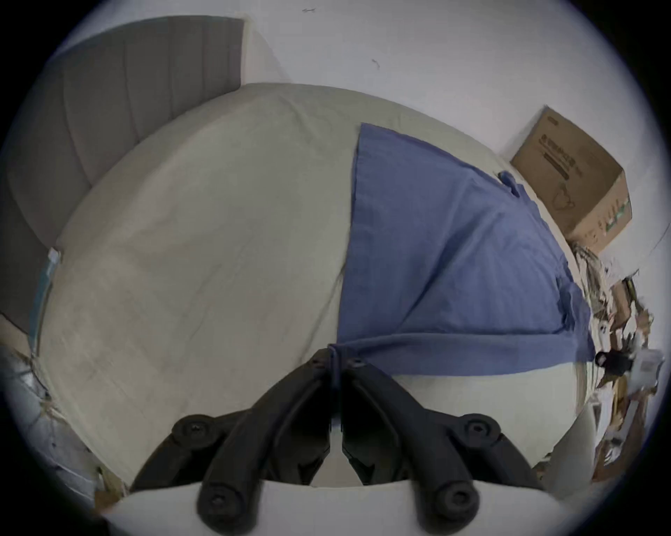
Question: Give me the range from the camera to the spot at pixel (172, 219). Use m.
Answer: Around 0.152 metres.

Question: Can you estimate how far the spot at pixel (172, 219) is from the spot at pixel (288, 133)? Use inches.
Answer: My estimate is 9.2 inches.

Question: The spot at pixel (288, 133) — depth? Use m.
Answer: Roughly 0.277 metres from the viewpoint.

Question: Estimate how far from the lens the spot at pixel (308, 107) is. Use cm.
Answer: Close to 38.6 centimetres.

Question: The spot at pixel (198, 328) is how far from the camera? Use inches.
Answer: 4.4 inches or so.

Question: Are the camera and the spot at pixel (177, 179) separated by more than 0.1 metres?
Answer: yes

